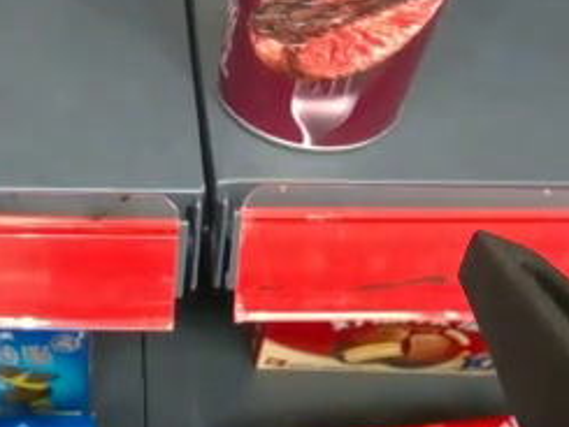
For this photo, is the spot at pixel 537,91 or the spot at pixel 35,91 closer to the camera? spot at pixel 35,91
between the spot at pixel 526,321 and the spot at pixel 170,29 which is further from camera spot at pixel 170,29
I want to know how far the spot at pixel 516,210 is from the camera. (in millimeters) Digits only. 275
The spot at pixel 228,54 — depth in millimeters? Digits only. 265
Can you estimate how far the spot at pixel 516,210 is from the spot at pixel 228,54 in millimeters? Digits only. 109
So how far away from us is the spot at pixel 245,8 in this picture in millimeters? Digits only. 246
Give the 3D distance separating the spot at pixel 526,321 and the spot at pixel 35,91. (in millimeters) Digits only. 204
